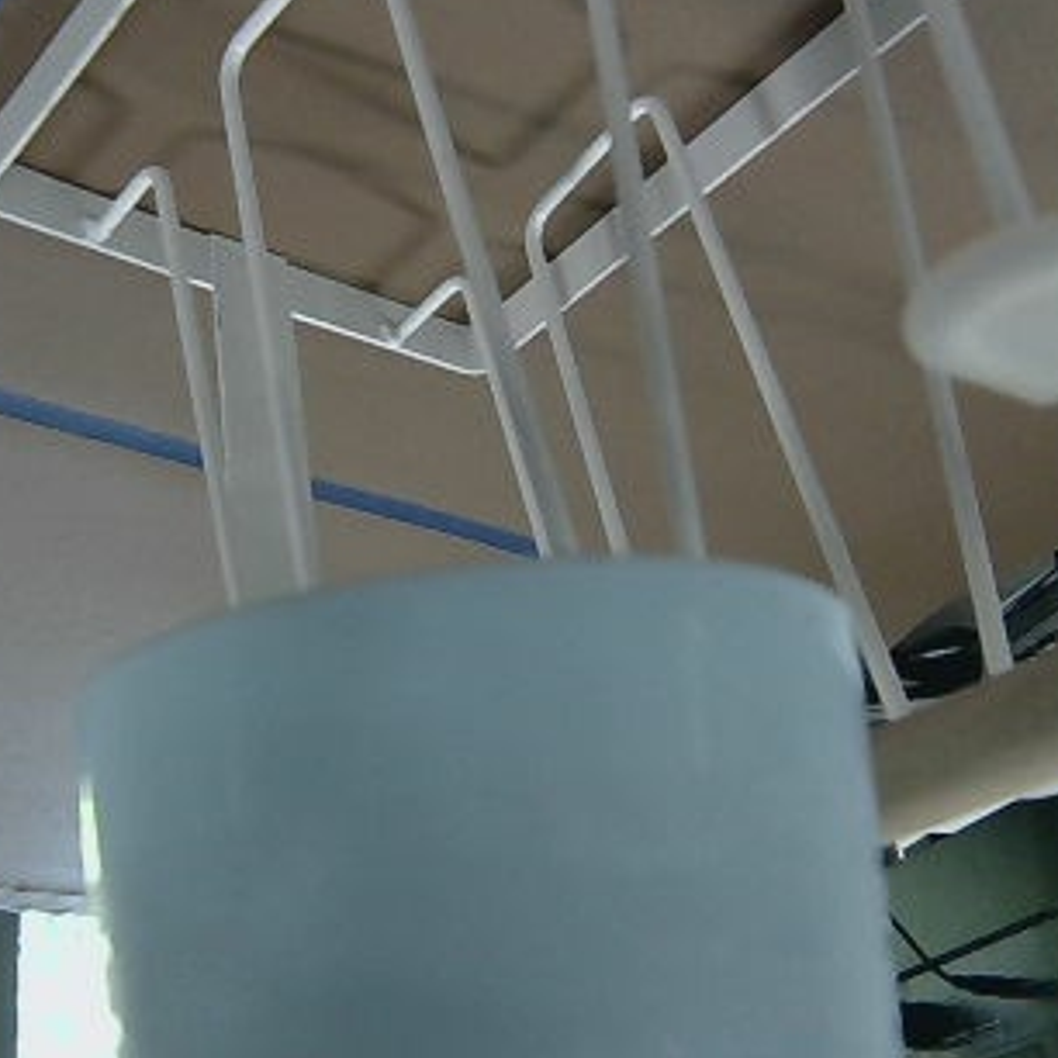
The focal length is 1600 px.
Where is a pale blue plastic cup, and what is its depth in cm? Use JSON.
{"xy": [492, 956], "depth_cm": 10.8}
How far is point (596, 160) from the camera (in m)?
0.326
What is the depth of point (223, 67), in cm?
29.0
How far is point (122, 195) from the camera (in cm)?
32.2
